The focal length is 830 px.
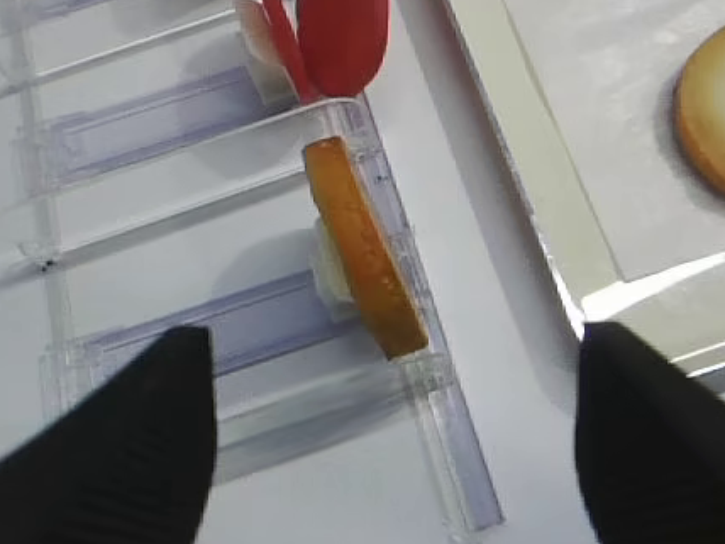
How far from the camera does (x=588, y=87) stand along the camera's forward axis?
40.9 cm

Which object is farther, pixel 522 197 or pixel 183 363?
pixel 522 197

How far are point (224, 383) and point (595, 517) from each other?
298 mm

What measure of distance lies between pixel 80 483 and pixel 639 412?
2.32 inches

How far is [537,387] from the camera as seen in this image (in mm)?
376

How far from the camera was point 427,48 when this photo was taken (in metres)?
0.433

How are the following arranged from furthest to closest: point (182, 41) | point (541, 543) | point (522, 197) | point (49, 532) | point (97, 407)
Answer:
1. point (182, 41)
2. point (522, 197)
3. point (541, 543)
4. point (97, 407)
5. point (49, 532)

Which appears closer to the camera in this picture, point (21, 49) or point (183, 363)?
point (183, 363)

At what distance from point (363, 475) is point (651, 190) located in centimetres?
18.7

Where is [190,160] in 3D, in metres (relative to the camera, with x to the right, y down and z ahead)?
(-0.090, -0.058, 0.433)

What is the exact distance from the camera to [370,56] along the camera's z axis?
1.226 ft

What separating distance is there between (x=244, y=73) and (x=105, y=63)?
0.081m

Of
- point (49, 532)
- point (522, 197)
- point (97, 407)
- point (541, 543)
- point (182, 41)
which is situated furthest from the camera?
point (182, 41)

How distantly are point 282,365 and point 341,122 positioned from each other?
127mm

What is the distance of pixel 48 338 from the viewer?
0.416 meters

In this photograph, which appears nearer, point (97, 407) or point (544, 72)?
point (97, 407)

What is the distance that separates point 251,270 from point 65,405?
0.106 meters

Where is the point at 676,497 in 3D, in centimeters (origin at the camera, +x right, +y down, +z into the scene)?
(3.2, 2.3, 8.6)

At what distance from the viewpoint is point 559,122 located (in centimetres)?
40.6

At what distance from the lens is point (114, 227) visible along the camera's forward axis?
0.428 m

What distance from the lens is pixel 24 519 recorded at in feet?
0.239

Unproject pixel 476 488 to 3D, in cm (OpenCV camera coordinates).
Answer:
(4.9, 9.2, 36.6)

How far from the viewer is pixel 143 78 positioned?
1.483 ft
